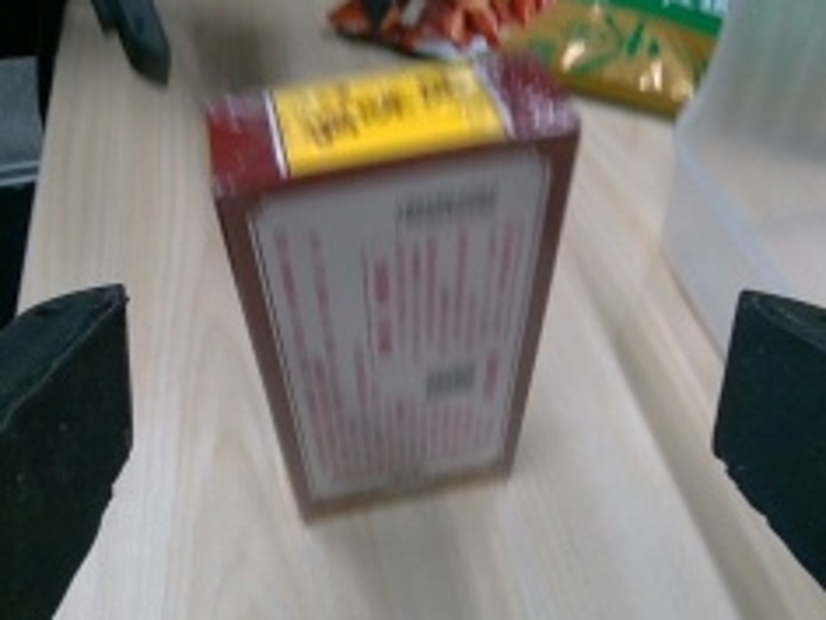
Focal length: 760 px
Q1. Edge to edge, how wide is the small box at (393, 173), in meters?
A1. 0.056 meters

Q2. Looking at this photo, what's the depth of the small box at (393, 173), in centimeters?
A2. 11.9 centimeters

